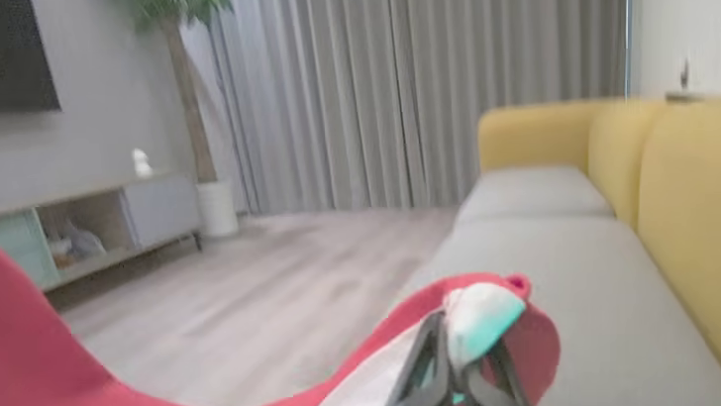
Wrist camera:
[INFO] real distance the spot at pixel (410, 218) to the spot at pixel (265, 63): 1.61 m.
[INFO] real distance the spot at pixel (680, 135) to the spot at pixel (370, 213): 2.77 m.
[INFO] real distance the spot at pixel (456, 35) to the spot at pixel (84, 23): 2.17 m.
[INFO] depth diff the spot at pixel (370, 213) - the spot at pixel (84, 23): 0.66 m.
